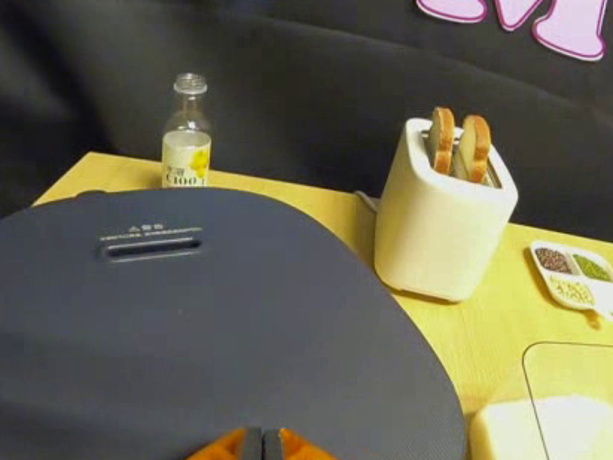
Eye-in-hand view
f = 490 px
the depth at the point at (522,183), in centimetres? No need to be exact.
81 centimetres

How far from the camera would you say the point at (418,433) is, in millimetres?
158 millimetres

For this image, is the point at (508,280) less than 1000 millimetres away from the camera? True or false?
True

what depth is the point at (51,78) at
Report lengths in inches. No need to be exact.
26 inches

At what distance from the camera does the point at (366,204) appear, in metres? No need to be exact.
0.73 metres

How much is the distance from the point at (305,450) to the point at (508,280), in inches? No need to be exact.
22 inches

